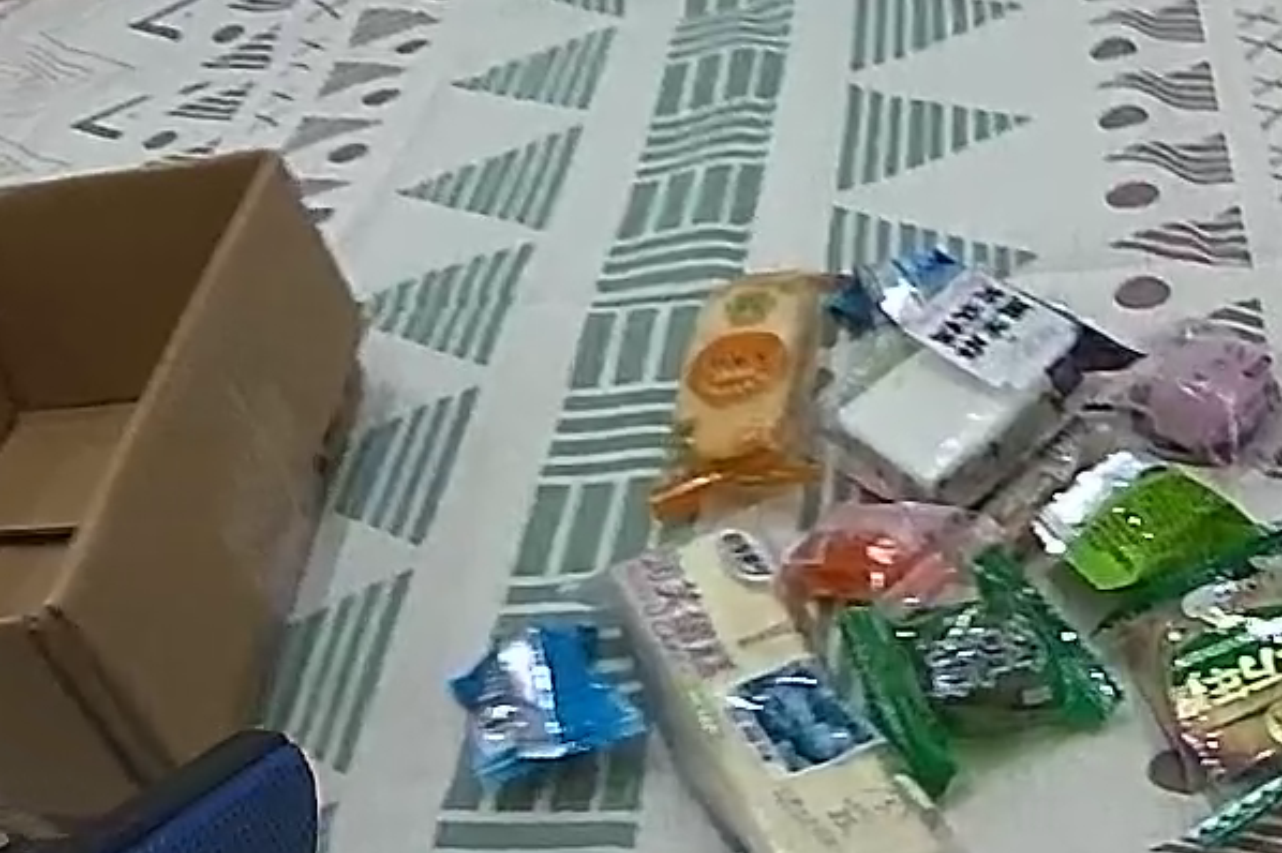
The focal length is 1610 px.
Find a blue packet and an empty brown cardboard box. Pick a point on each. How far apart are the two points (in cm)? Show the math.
Blue packet: pixel (545, 697), depth ≈ 37.7 cm
Empty brown cardboard box: pixel (31, 483), depth ≈ 49.4 cm
Difference in the image plane ≈ 20.4 cm
Depth difference = 49.4 - 37.7 = 11.7 cm
Distance = √(difference in the image plane² + depth difference²) = √(20.4² + 11.7²) = 23.5 cm
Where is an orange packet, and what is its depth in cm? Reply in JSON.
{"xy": [749, 386], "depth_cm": 45.5}
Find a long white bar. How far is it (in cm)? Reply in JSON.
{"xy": [792, 729], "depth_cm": 35.8}
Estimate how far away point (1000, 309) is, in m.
0.43
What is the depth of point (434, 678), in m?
0.42
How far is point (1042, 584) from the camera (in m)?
0.40
